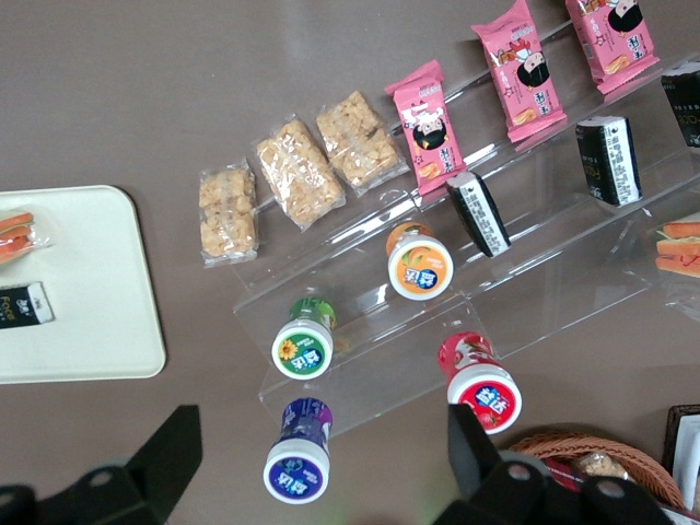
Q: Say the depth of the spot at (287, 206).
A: It's roughly 483 millimeters from the lens.
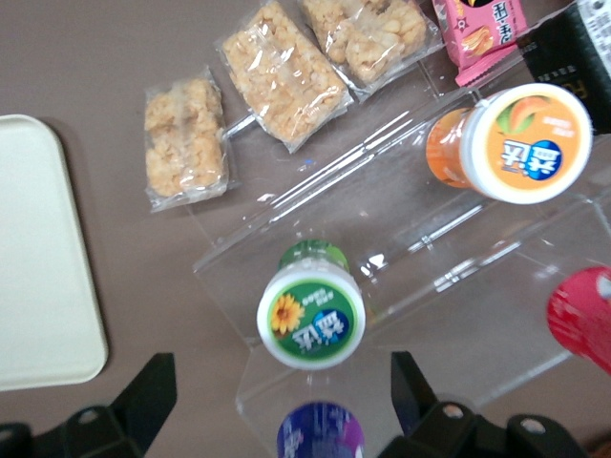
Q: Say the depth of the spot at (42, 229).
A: It's roughly 356 millimeters from the lens.
